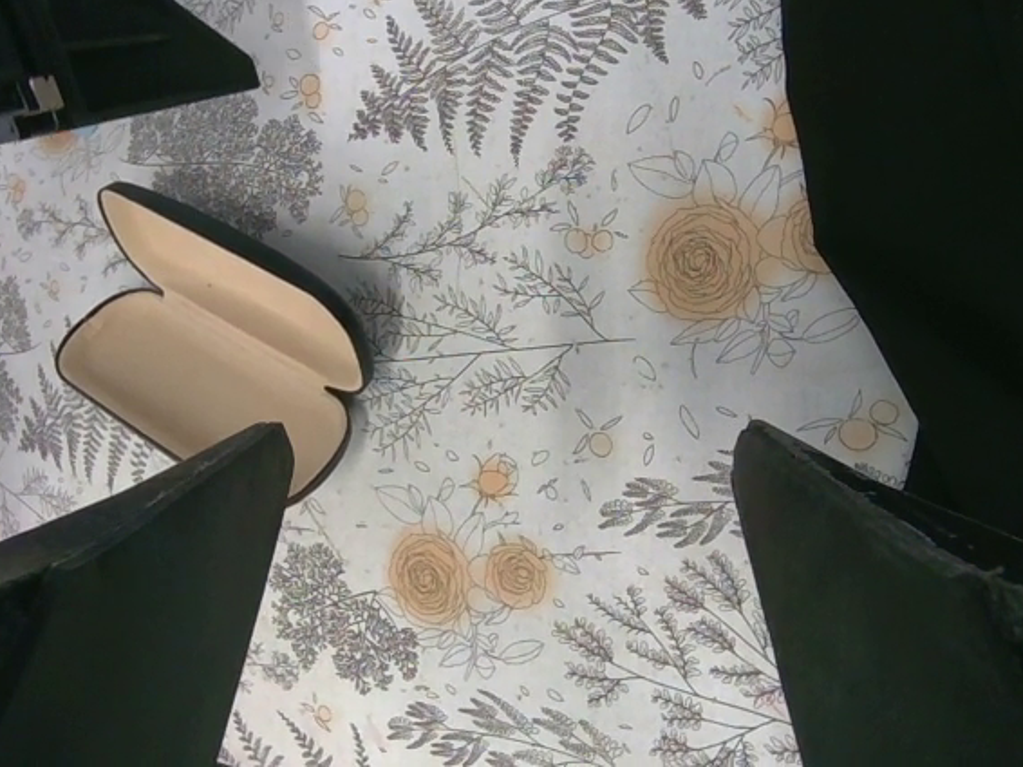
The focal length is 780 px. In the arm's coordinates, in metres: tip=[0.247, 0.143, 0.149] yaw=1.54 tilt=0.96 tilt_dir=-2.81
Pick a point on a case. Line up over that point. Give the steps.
Case: at (214, 351)
Going straight down, the gripper lands at: (694, 391)
Offset right in the picture ≈ -0.229 m
Offset up in the picture ≈ 0.014 m
Picture right, in the arm's axes = (cos(yaw), sin(yaw)) = (cos(1.54), sin(1.54)) = (0.031, 1.000)
Picture up, in the arm's axes = (-sin(yaw), cos(yaw)) = (-1.000, 0.031)
Move = offset right × picture right + offset up × picture up = -0.229 × (0.031, 1.000) + 0.014 × (-1.000, 0.031) = (-0.021, -0.229) m
Target = tip + move = (0.247, 0.143) + (-0.021, -0.229) = (0.226, -0.086) m
Distance to move = √((-0.021)² + (-0.229)²) = 0.230 m
Lined up already (within 0.02 m)? 0.230 ≥ 0.02, so no
